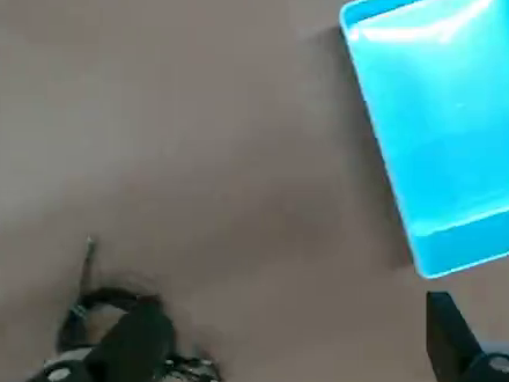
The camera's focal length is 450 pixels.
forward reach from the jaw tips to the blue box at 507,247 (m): 0.356
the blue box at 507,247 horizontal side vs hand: right
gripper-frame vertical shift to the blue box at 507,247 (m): down 0.113
